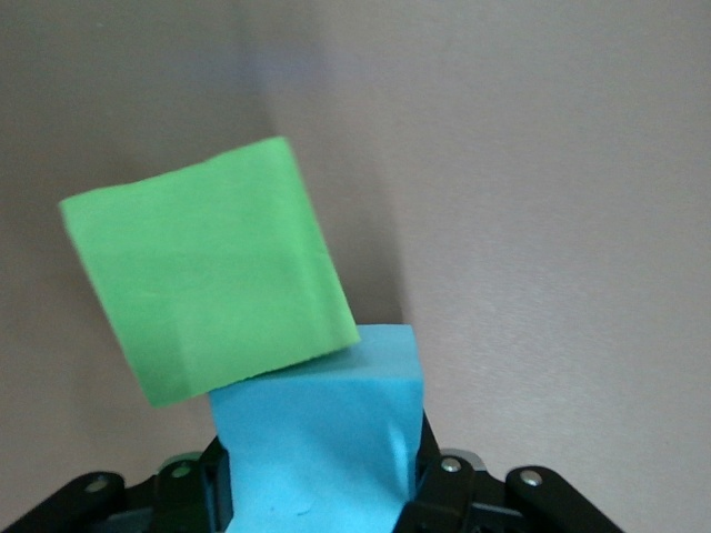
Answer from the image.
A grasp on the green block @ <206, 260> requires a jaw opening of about 2.3 in.
